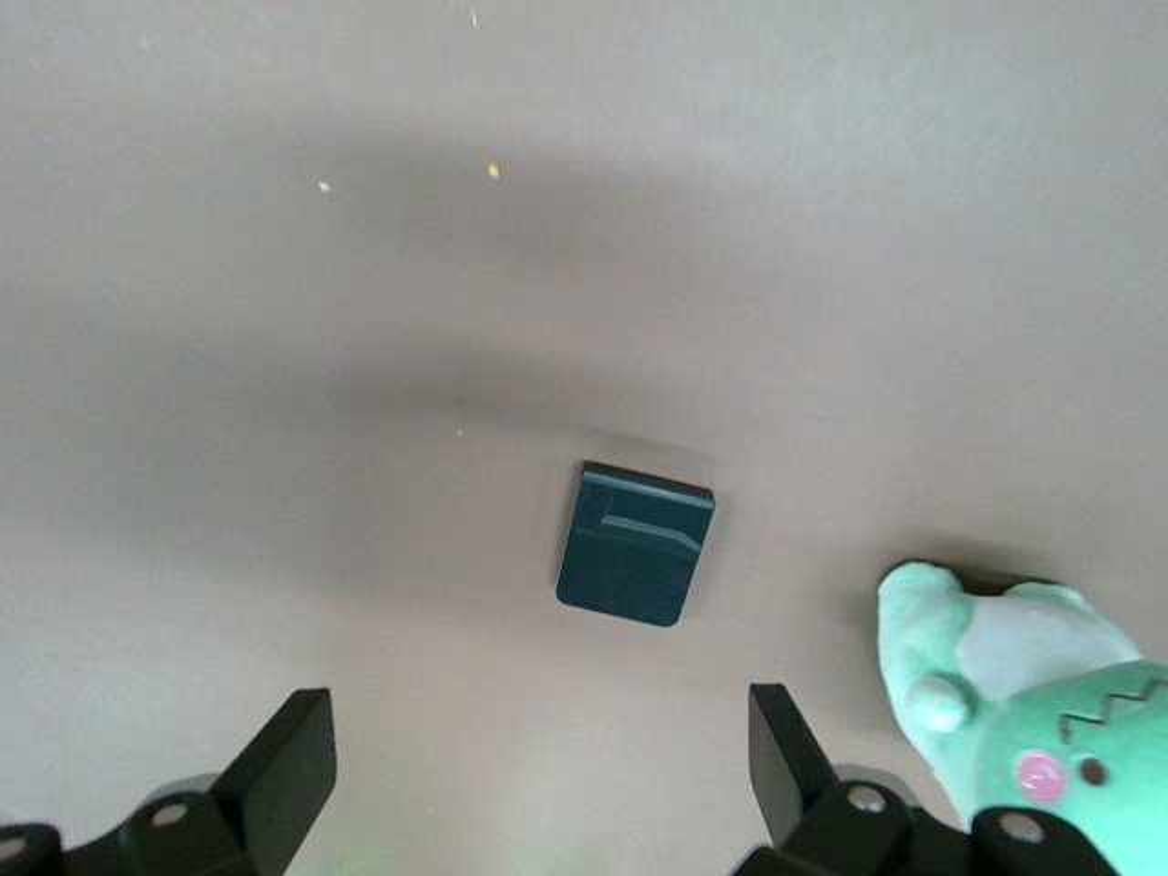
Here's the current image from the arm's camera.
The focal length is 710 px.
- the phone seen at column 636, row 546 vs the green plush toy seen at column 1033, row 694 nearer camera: the green plush toy
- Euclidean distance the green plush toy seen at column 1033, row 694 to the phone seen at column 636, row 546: 18 centimetres
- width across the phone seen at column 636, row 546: 7 centimetres
